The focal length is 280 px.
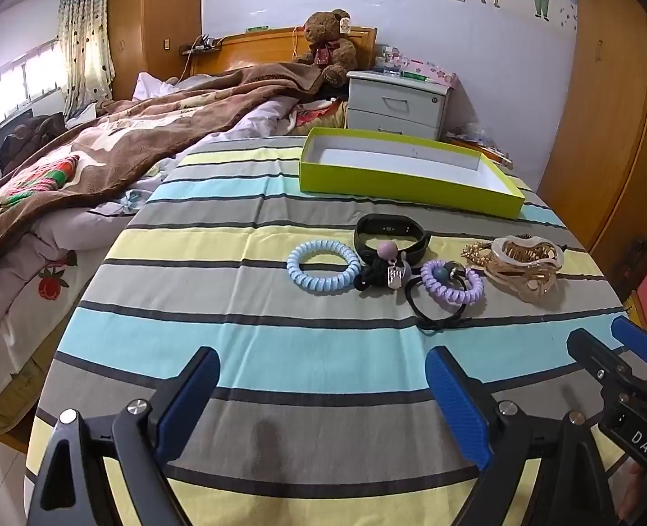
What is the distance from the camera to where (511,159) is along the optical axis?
1.161 meters

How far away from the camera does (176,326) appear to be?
6.40 inches

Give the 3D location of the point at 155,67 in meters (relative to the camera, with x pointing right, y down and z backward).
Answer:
(-1.194, -1.412, -1.339)

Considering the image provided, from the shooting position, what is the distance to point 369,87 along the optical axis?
918 mm

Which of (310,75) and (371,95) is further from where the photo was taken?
(310,75)

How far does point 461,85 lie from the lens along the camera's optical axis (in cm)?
107.4

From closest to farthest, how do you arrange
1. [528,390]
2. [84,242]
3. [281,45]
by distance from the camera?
[528,390]
[84,242]
[281,45]

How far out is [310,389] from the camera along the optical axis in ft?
0.457

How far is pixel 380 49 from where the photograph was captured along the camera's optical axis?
1120 millimetres

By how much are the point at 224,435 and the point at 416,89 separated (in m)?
1.111

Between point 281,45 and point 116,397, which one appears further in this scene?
point 281,45

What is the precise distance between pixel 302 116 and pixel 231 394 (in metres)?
1.001

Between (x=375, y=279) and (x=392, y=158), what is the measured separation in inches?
10.16

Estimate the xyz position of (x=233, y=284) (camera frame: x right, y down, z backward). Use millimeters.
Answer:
(-65, 15, -192)

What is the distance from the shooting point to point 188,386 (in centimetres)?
8.0

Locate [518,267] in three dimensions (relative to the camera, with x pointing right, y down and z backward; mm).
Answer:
(157, 3, -183)

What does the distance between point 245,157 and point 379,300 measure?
29.1 centimetres

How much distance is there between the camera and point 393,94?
899 millimetres

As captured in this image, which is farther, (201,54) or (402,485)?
(201,54)

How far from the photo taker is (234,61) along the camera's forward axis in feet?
4.822

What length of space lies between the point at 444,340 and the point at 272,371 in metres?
0.111

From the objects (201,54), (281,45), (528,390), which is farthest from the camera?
(201,54)

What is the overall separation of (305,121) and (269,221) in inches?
32.27
